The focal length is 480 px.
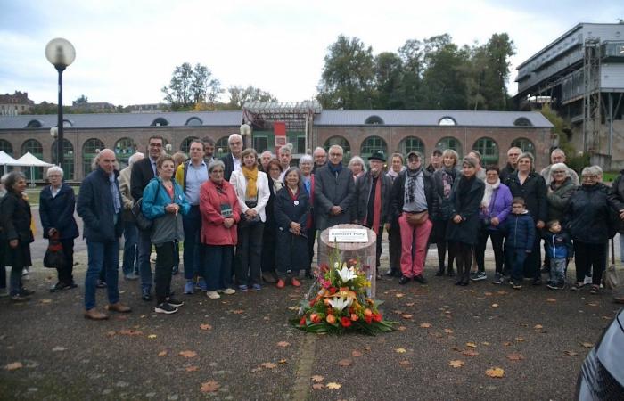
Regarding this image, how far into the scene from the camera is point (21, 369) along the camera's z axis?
436 cm

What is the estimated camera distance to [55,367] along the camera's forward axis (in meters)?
4.40

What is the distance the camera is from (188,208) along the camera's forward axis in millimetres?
6340

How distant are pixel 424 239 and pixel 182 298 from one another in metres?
3.92

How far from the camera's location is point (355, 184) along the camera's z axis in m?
8.02

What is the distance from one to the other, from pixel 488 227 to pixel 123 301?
224 inches

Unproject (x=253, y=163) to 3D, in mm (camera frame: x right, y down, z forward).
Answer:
(-890, -564, 7289)

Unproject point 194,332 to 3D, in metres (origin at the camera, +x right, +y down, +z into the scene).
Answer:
(-1.32, 1.49, 5.37)

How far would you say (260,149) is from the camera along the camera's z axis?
4866 centimetres

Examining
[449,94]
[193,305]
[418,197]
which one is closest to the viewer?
[193,305]

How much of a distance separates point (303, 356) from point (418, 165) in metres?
4.27

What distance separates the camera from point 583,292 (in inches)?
286

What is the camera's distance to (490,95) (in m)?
70.0

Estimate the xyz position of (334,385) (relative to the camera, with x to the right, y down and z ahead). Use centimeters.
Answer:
(19, 155, 400)

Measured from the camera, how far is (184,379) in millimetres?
4141

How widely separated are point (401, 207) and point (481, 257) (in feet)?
5.17

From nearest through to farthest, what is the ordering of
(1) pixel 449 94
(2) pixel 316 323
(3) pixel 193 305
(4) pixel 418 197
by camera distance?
(2) pixel 316 323 → (3) pixel 193 305 → (4) pixel 418 197 → (1) pixel 449 94

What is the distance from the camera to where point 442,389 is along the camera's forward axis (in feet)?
12.9

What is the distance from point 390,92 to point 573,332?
226ft

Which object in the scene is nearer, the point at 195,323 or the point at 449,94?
the point at 195,323

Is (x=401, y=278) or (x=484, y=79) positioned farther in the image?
(x=484, y=79)

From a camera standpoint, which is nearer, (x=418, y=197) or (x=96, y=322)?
(x=96, y=322)

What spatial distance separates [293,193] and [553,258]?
4171 millimetres
